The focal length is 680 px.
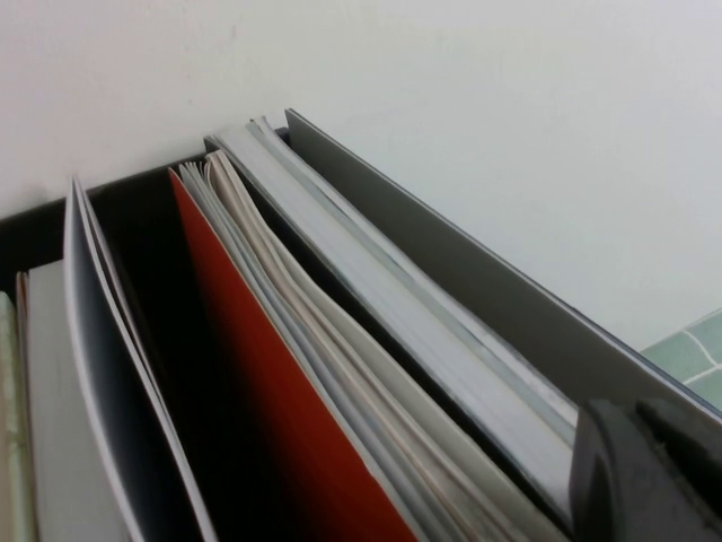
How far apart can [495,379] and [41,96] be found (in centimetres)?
19.3

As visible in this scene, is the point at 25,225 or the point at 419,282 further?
the point at 25,225

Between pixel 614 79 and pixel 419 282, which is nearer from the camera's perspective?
pixel 419 282

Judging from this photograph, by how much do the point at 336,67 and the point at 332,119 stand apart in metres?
0.023

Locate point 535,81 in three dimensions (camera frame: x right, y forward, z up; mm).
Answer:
(86, 346, 98)

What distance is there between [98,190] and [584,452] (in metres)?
0.217

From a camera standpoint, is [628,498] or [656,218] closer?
[628,498]

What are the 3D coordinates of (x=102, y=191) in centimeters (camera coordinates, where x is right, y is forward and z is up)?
(-10.0, 26.5, 3.3)

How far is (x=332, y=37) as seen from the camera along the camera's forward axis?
284 mm

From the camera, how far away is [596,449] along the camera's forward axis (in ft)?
0.334

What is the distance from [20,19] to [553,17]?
0.231 metres

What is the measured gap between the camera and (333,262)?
0.655 feet

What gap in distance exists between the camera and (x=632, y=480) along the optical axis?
0.087 meters

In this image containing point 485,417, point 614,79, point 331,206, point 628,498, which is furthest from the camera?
point 614,79

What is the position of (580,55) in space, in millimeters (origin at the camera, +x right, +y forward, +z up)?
(110, 351, 112)

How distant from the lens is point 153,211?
273 millimetres

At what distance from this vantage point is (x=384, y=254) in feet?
0.656

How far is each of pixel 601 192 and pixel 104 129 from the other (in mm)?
287

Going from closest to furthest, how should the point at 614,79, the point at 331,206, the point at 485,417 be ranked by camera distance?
1. the point at 485,417
2. the point at 331,206
3. the point at 614,79

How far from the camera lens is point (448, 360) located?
0.163 meters

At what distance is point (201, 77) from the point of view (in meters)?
0.269

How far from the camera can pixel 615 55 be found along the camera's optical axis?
1.187 feet
